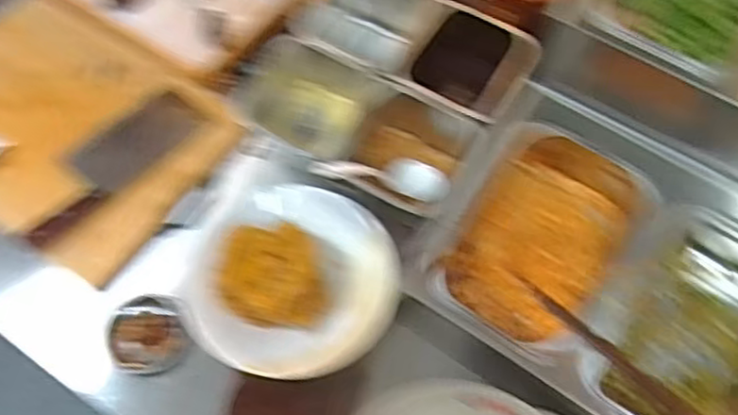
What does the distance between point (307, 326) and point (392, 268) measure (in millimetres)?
118

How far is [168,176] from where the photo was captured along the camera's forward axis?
2.945ft

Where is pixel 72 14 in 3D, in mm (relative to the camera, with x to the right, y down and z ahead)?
(-441, -287, 1012)

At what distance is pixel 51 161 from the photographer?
902 mm

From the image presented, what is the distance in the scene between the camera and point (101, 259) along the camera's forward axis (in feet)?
2.793

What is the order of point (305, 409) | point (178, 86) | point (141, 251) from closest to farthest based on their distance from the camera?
point (305, 409), point (141, 251), point (178, 86)

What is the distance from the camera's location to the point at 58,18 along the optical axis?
3.304ft

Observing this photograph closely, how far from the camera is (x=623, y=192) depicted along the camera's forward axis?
784 mm

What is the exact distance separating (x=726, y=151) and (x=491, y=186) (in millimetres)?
306

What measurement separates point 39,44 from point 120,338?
0.474 meters

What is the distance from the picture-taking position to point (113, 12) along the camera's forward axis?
1031 millimetres

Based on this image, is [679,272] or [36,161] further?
[36,161]

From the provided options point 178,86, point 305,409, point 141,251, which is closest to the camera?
point 305,409

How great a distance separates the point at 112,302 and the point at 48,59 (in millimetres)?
401

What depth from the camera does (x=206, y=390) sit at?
764 mm

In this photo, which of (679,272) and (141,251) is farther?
(141,251)

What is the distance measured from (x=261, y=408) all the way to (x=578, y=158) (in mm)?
467

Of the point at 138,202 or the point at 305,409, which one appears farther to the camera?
the point at 138,202

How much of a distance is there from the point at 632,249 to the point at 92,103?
71.2 cm

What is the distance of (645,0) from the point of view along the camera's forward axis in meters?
0.782

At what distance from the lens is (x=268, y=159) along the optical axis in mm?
914

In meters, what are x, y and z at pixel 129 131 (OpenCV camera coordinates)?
(-0.328, -0.104, 0.934)

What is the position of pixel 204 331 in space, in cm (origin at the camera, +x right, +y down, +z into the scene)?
(-19.3, 14.5, 79.9)
